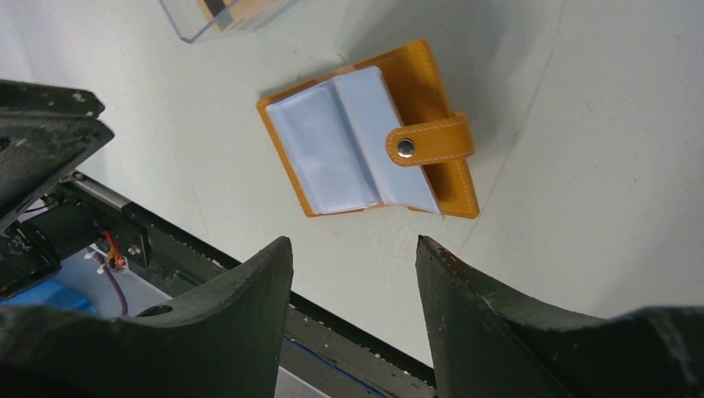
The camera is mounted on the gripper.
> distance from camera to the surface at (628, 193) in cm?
About 19.8 cm.
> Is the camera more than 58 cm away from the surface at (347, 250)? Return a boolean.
False
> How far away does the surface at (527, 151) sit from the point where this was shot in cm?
Estimated at 21.1 cm.
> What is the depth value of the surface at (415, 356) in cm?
33.9 cm from the camera.
